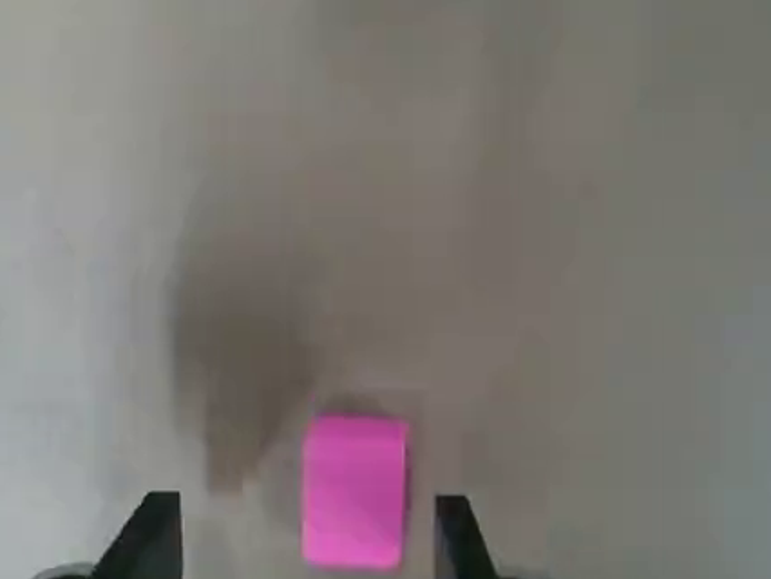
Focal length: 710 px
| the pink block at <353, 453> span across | 22 mm |
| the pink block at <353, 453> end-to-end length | 33 mm |
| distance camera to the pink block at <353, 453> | 152 mm |
